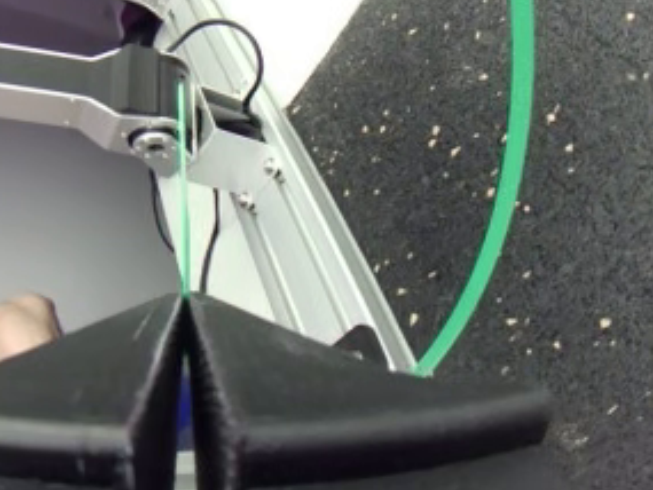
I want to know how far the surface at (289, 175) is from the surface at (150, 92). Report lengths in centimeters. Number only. 12.6
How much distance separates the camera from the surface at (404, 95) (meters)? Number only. 0.361
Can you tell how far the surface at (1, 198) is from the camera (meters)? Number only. 1.371
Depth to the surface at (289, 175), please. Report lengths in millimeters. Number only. 408
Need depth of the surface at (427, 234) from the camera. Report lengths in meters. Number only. 0.334
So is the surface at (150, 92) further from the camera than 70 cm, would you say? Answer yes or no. No
